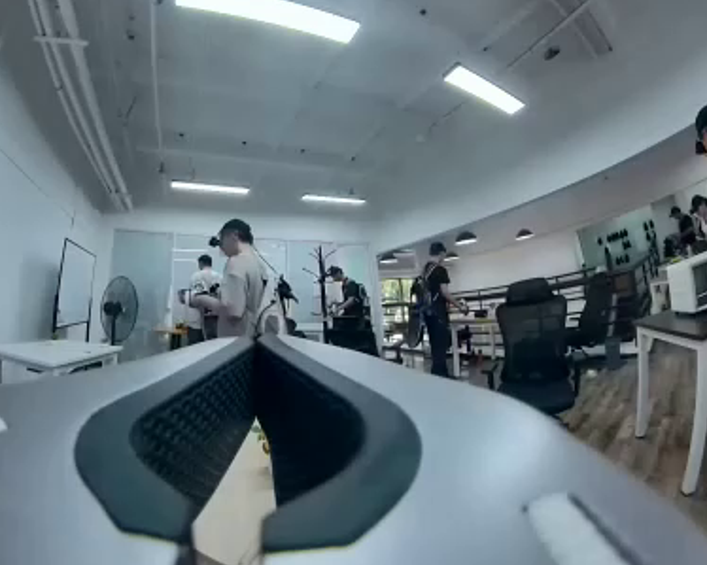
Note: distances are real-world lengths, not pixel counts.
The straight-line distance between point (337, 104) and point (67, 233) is 3.97 metres.
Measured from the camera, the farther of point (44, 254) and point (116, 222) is point (116, 222).
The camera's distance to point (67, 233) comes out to 2.29 metres.
